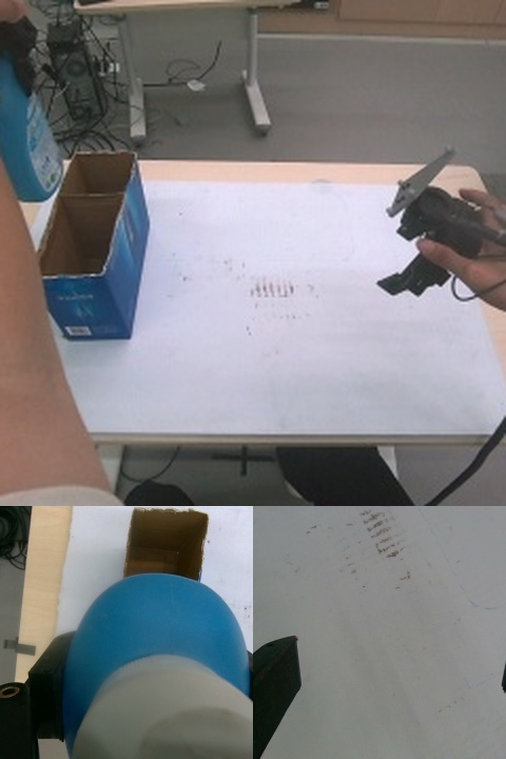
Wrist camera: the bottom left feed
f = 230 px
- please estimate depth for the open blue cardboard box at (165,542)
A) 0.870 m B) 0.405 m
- B
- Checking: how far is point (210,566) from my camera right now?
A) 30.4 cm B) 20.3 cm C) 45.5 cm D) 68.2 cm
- C
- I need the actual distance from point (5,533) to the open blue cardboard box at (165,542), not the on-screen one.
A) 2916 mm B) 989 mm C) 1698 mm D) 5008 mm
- B
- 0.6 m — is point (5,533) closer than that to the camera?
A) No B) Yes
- A
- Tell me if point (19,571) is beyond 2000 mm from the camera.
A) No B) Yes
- A
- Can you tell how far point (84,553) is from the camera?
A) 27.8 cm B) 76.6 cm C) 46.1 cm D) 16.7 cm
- C
